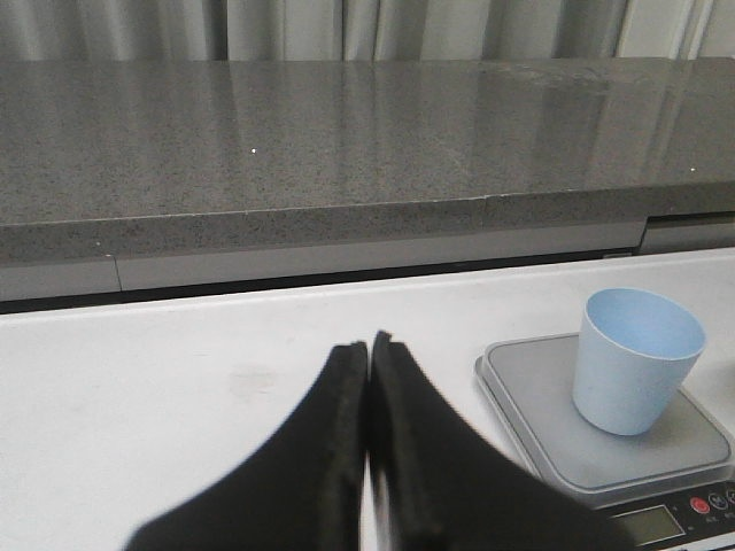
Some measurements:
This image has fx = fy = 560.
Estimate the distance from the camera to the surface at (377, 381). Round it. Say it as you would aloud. Eleven centimetres
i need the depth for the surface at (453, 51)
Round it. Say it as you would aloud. One hundred sixteen centimetres
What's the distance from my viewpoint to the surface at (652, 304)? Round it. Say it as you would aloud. Thirty-nine centimetres
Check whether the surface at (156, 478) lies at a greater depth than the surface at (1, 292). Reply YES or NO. NO
